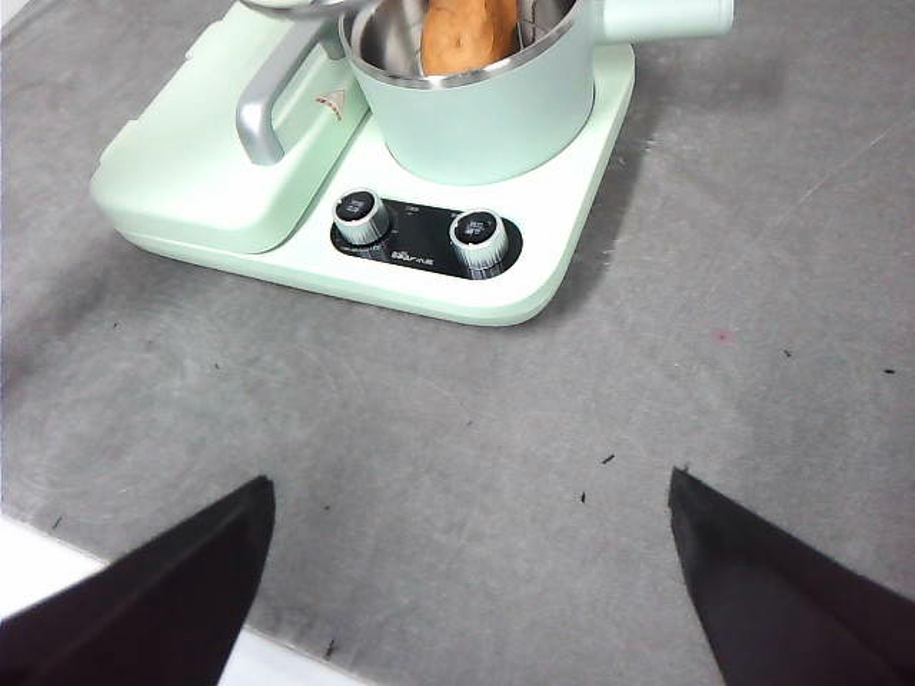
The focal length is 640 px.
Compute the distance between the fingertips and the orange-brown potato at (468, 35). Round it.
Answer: Approximately 14 inches
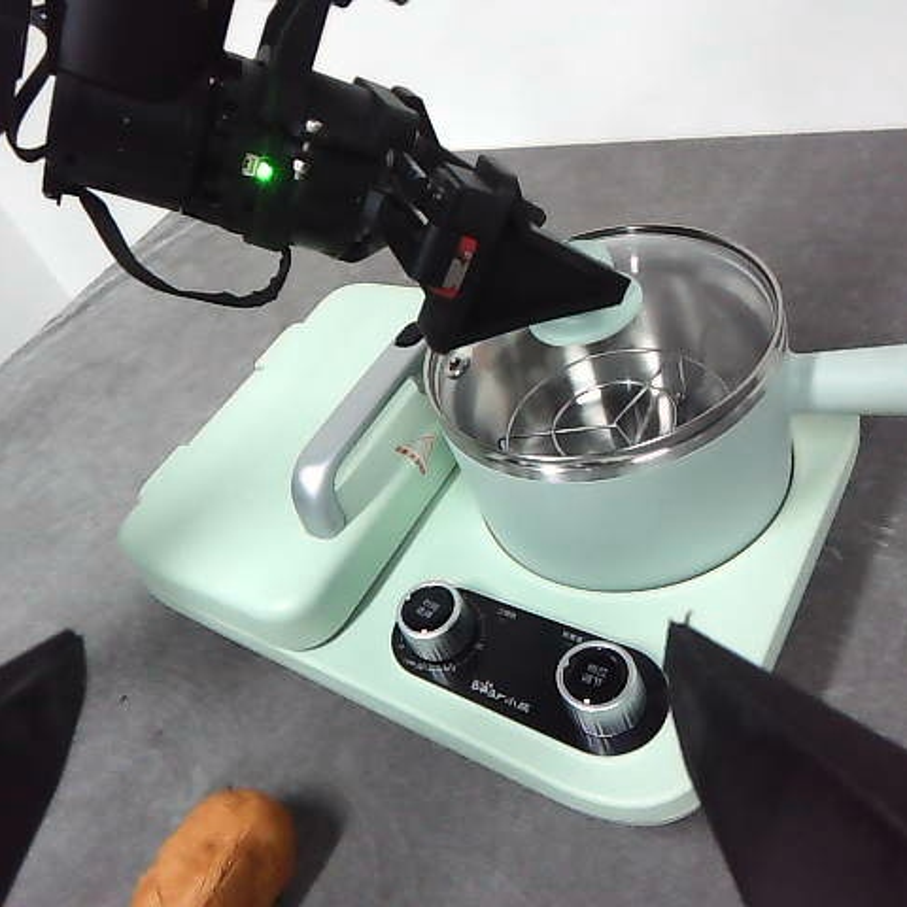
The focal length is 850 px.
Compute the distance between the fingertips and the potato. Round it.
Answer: Approximately 12 inches
